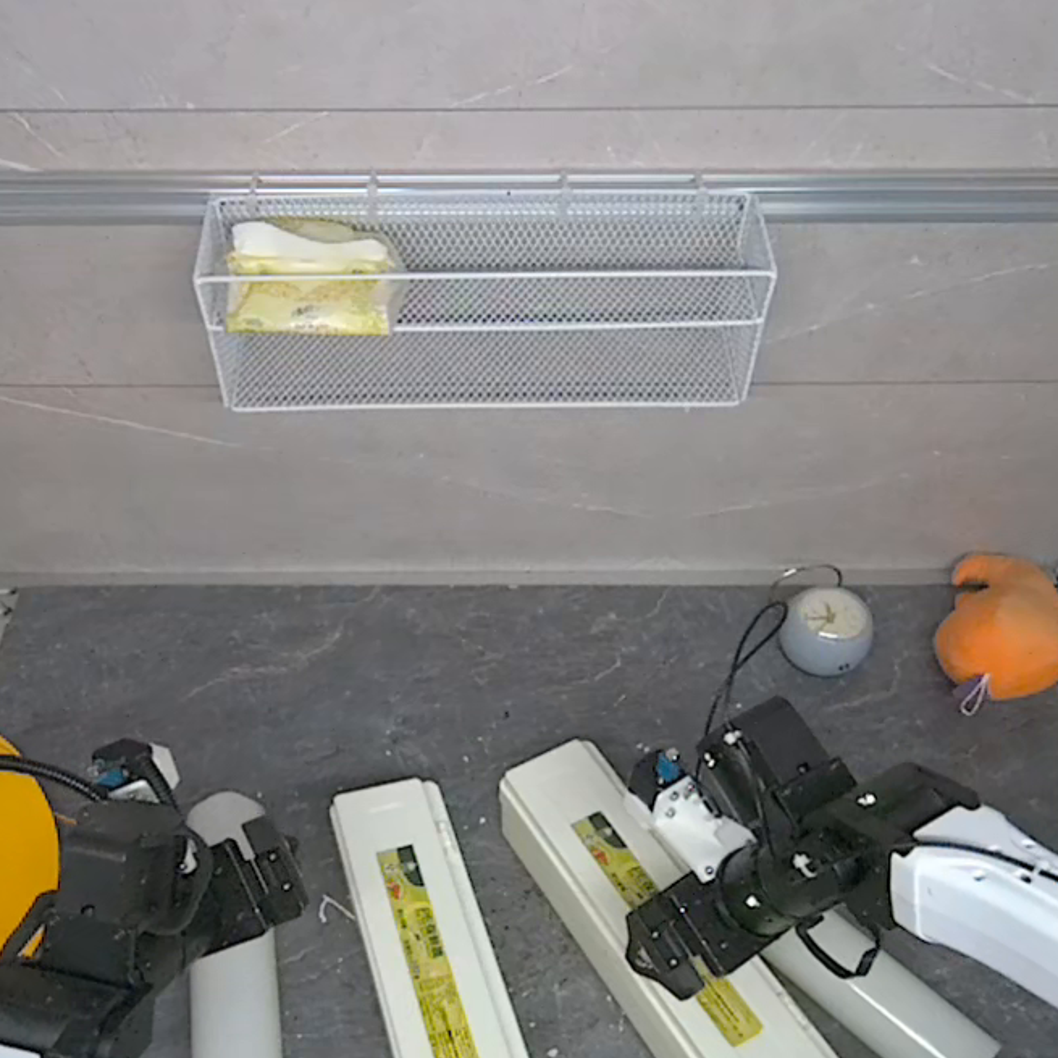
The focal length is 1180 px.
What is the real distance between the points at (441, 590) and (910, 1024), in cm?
60.3
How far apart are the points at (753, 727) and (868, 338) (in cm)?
51.9
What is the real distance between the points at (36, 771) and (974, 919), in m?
0.526
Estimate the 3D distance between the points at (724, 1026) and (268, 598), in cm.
63.8
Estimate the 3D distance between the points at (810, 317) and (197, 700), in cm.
66.6
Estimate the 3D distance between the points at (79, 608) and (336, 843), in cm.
44.9
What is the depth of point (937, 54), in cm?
86.7
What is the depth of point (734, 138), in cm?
90.9
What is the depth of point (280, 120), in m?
0.897
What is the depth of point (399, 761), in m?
1.090
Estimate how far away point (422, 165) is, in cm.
92.9
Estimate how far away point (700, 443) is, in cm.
113.6
